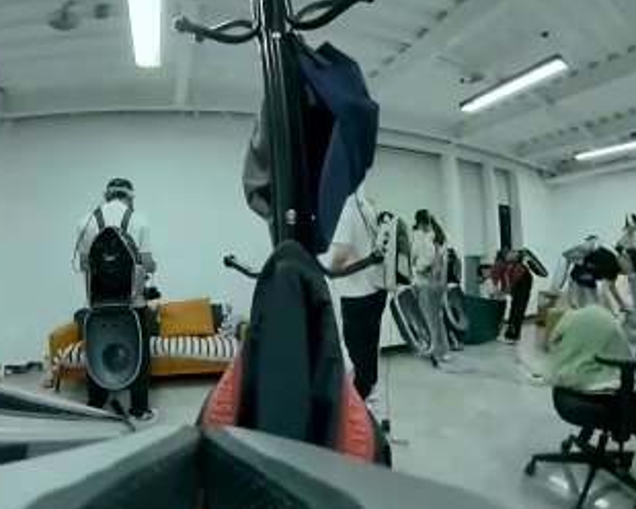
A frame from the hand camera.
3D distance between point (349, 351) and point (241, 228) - 1.63 m
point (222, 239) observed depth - 2.98 m
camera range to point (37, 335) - 2.08 m
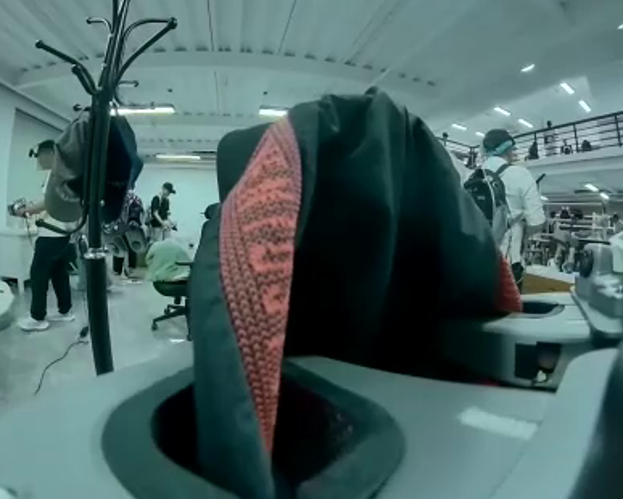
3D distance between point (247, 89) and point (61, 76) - 2.45 m
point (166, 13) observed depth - 1.30 m
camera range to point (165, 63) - 1.82 m
